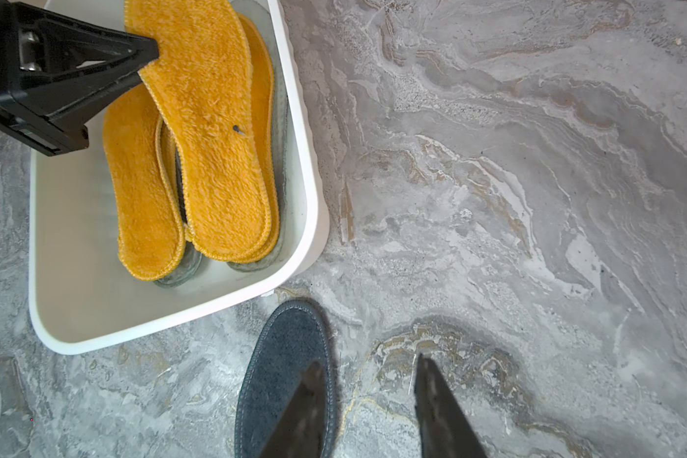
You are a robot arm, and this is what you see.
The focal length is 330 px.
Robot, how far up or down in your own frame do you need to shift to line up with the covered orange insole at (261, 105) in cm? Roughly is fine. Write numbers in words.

Up: two centimetres

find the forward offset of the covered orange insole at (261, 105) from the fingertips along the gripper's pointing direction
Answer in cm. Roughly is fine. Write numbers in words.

Twenty-two centimetres

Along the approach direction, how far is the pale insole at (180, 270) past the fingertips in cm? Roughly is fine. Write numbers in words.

Seventeen centimetres

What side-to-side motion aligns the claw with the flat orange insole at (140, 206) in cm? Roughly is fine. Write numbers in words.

Left: twenty-one centimetres

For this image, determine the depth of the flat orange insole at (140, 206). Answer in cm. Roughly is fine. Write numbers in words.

Thirty centimetres

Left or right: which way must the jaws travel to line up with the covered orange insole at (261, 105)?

Left

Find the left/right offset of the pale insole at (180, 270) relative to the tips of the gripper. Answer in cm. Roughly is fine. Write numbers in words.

Left: eighteen centimetres

